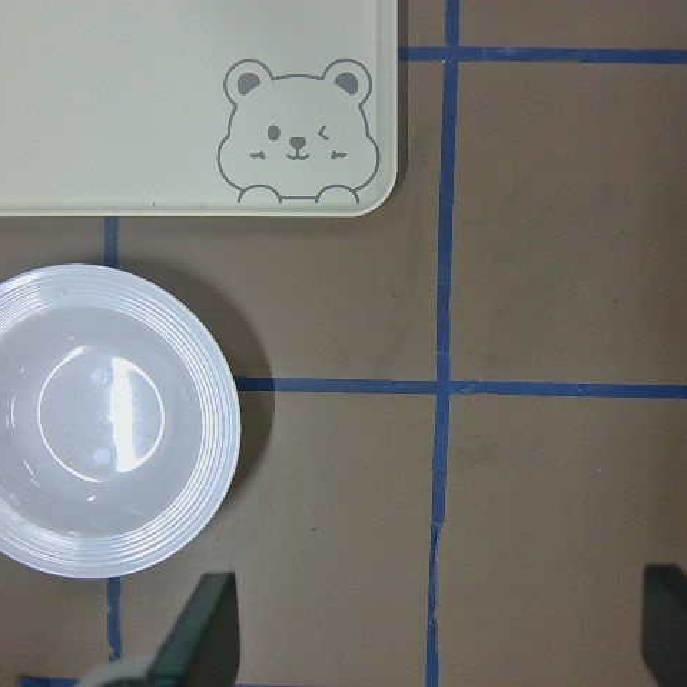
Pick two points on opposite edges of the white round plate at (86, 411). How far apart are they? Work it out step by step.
Real size ≈ 22.3 cm
Opposite edges: (83, 265), (83, 577)
Apparent size = 577 - 265 = 312 px
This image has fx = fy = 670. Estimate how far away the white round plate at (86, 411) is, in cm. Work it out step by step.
Depth = focal length × real size / apparent size = 670 × 22.3 / 312 = 47.9 cm
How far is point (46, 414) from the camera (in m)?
0.490
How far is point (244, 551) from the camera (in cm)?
50.5
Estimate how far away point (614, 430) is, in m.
0.495
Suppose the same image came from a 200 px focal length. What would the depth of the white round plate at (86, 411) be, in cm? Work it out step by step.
Depth = focal length × real size / apparent size = 200 × 22.3 / 312 = 14.3 cm
